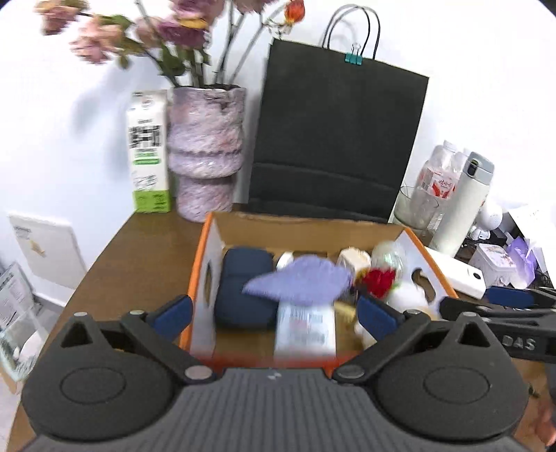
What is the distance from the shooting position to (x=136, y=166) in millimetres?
418

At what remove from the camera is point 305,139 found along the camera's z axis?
38.6 cm

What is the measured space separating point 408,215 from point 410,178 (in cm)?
12.6

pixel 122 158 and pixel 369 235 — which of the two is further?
pixel 122 158

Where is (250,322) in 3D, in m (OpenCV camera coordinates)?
(-0.029, 0.101, 0.281)

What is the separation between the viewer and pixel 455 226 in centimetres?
41.6

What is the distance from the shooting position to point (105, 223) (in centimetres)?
62.8

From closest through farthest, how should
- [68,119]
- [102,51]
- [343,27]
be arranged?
[102,51]
[343,27]
[68,119]

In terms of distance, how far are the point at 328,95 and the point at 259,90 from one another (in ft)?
0.487

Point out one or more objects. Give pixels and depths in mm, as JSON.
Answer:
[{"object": "black paper bag", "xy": [333, 138], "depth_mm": 384}, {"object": "red flower", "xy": [376, 280], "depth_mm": 329}, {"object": "dark blue pouch", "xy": [243, 288], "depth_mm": 314}, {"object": "lilac cloth", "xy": [298, 278], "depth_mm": 310}, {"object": "orange-rimmed cardboard box", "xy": [199, 264], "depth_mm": 279}, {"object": "lilac vase", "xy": [205, 156], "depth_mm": 388}]

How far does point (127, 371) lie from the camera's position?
5.2 centimetres

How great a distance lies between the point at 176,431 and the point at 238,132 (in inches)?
16.71

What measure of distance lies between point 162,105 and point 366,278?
427 millimetres

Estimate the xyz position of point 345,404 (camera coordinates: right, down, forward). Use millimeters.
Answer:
(15, 38, 47)

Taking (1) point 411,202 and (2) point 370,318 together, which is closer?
(2) point 370,318

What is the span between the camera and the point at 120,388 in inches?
1.79

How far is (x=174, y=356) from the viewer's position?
65 mm

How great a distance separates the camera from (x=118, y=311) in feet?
0.933
